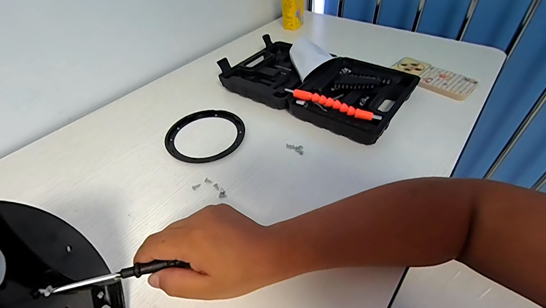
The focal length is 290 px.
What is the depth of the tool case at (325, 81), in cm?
56.2
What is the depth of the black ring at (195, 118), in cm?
48.6
